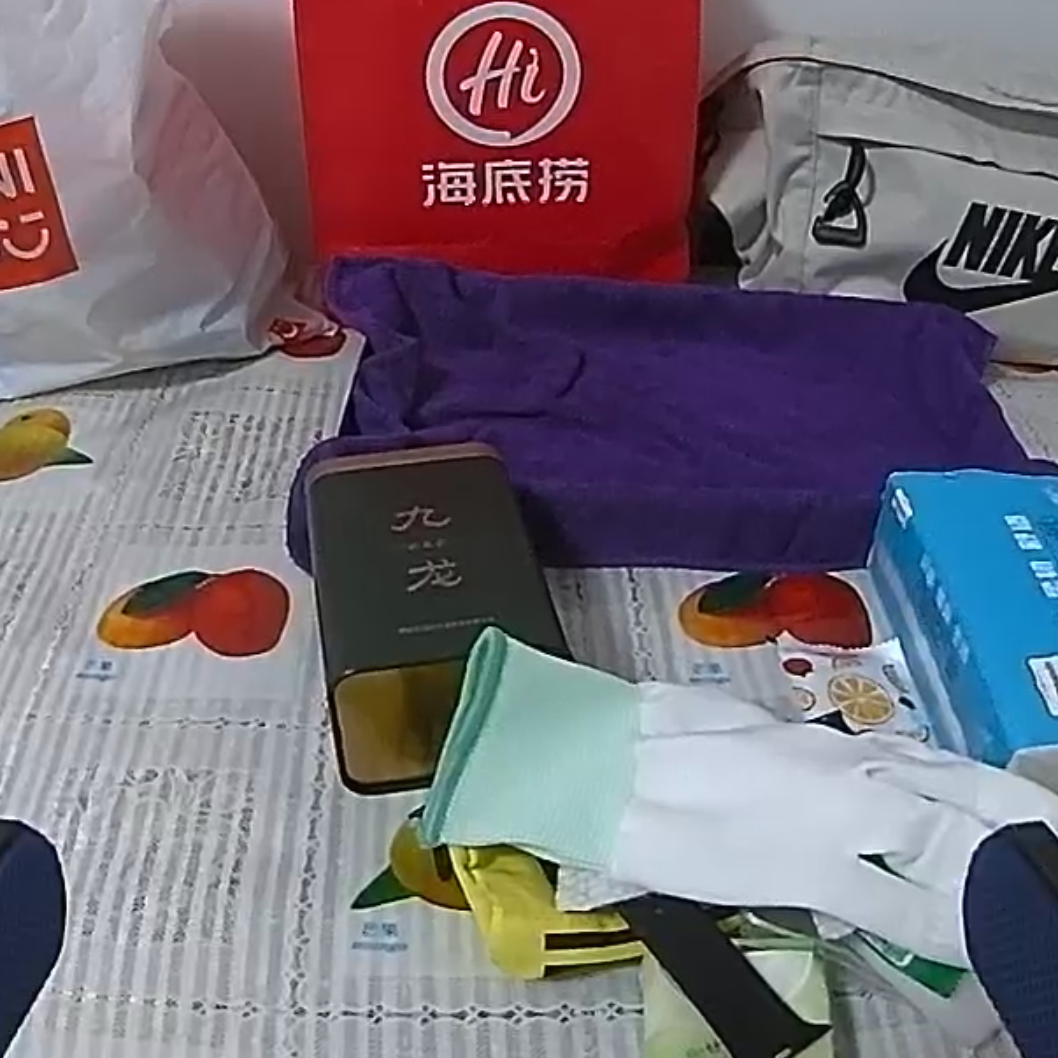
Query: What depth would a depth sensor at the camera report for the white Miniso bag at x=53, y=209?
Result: Maybe 49.2 cm.
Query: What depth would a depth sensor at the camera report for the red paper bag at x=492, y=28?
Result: Maybe 54.7 cm.
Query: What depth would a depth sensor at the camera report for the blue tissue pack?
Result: Maybe 34.3 cm.
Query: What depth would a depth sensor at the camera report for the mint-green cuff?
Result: Maybe 32.8 cm.
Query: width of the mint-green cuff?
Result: Best guess: 5.8 cm.
